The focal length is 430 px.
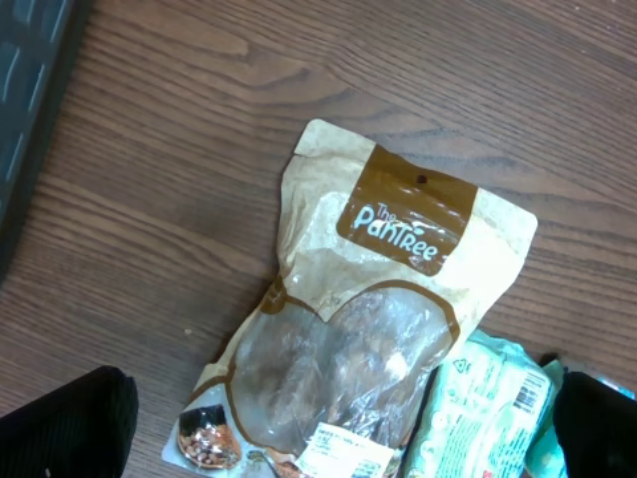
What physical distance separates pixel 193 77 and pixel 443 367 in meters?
0.238

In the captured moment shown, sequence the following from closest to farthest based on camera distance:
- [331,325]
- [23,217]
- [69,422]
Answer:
[69,422], [331,325], [23,217]

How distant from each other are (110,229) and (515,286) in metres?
0.264

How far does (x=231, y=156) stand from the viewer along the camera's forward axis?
0.273m

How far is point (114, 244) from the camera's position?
27.4 centimetres

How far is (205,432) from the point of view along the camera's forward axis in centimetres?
25.5

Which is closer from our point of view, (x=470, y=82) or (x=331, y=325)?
(x=331, y=325)

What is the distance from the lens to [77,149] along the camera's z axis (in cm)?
27.0

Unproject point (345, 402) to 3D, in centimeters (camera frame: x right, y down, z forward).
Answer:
(1.6, 9.4, 24.6)

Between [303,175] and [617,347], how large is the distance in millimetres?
247

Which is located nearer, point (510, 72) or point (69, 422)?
point (69, 422)

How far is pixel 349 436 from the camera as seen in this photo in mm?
246

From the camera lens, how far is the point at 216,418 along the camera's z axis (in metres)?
0.255

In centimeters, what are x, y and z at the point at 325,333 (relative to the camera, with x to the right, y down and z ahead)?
(0.4, 5.3, 24.3)

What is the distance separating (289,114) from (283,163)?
3.1 cm

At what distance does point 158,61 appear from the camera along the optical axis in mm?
269

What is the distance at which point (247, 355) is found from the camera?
0.825ft
